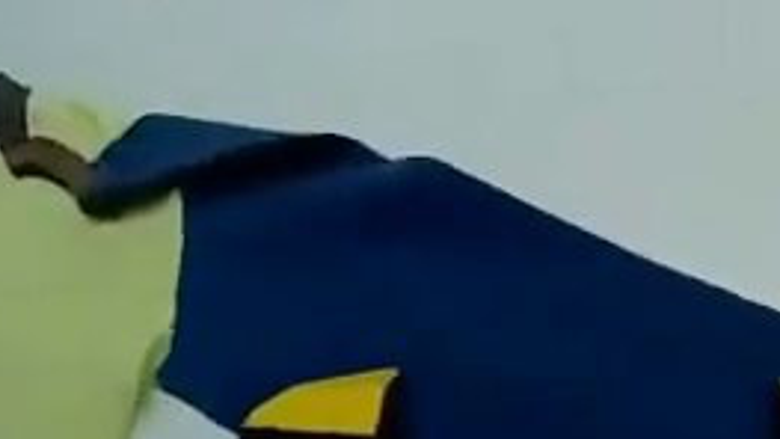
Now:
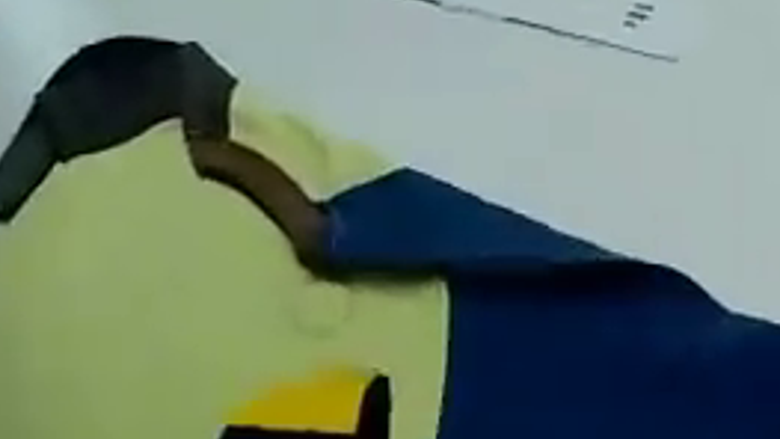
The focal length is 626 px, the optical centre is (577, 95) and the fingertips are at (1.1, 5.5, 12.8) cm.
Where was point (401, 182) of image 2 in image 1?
[150, 125]
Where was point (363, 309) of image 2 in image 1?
[135, 237]
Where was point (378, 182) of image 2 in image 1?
[131, 130]
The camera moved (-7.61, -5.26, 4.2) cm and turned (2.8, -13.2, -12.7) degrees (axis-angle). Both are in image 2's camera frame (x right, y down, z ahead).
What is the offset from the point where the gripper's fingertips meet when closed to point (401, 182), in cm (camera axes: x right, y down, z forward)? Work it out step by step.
In image 1: (150, 125)
Lens distortion: too large to triangulate
Estimated depth ≈ 28.1 cm
Right of the camera ≈ -8.2 cm
Down from the camera ≈ 4.1 cm
From the fingertips = (right, down, depth) - fingertips = (-8.2, 4.1, 28.1) - (1.1, 5.5, 12.8) = (-9.3, -1.4, 15.3) cm
Between the fingers? no
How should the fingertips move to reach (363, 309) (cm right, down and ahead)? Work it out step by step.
In image 1: (135, 237)
Lens distortion: too large to triangulate
Estimated depth ≈ 23.8 cm
Right of the camera ≈ -8.9 cm
Down from the camera ≈ 8.9 cm
From the fingertips = (right, down, depth) - fingertips = (-8.9, 8.9, 23.8) - (1.1, 5.5, 12.8) = (-10.0, 3.4, 11.0) cm
Between the fingers? no
